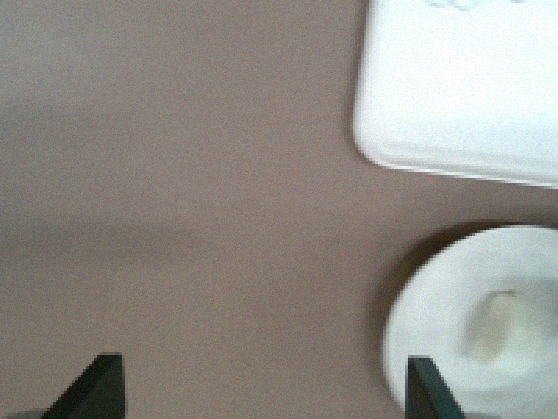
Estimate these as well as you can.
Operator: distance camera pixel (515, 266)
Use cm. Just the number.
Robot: 38.9
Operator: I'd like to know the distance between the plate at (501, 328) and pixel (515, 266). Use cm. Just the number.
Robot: 5.4
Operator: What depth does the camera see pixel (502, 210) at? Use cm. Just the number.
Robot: 38.1
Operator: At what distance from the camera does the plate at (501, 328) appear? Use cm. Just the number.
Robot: 39.8
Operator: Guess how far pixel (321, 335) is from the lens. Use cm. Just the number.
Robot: 40.5
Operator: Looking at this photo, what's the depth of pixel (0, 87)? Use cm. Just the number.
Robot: 34.9
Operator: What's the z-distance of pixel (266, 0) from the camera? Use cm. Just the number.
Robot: 33.8
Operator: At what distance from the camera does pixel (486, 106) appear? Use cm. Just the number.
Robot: 35.7
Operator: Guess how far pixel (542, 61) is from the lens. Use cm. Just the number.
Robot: 35.0
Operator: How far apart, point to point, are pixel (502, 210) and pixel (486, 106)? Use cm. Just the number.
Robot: 8.6
